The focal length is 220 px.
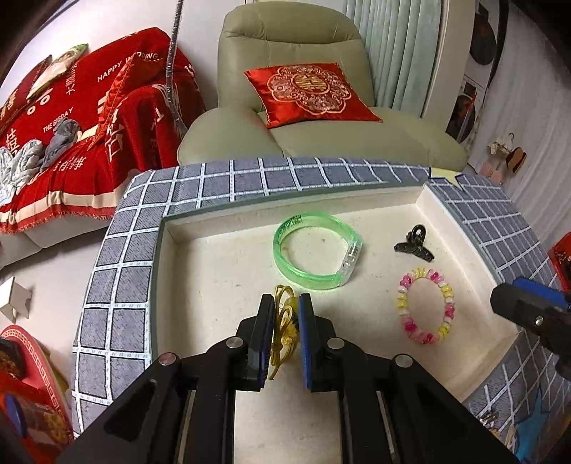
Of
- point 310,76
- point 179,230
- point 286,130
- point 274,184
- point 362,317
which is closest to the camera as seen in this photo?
point 362,317

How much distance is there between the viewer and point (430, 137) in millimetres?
606

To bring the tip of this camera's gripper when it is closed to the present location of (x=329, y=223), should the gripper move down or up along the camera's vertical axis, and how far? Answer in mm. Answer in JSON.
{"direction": "up", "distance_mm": 54}

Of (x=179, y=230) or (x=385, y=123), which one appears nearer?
(x=179, y=230)

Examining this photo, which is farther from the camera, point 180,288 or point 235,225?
point 235,225

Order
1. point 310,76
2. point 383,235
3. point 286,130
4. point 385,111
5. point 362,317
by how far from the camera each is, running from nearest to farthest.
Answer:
1. point 362,317
2. point 383,235
3. point 286,130
4. point 310,76
5. point 385,111

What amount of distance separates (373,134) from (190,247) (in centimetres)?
62.7

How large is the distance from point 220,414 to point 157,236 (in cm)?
14.7

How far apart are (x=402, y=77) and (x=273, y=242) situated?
115.2cm

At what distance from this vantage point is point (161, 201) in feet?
0.746

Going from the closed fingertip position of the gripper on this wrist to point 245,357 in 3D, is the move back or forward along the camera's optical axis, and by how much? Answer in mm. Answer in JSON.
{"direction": "back", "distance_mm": 54}

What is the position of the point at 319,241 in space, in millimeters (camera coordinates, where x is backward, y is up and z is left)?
(-198, 3, -28)

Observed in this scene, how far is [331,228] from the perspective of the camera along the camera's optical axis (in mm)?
205

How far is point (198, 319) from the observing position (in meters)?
0.147

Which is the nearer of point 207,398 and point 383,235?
point 207,398

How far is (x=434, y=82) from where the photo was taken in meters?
0.687

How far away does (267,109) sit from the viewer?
0.658 metres

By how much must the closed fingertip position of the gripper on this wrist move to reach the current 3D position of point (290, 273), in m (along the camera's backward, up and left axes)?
(-0.033, 0.013, -0.002)

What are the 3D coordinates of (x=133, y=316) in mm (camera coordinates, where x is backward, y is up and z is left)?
(-141, -59, 126)

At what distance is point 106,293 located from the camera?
146 mm

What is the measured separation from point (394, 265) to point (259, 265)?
0.121 m

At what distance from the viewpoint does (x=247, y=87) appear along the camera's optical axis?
2.418 ft

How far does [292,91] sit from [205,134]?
0.362 m

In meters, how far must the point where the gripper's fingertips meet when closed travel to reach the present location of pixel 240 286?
0.051

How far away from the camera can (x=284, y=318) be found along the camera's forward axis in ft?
0.480

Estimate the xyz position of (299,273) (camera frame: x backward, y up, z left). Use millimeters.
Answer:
(-161, -22, -8)

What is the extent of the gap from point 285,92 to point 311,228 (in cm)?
64.9
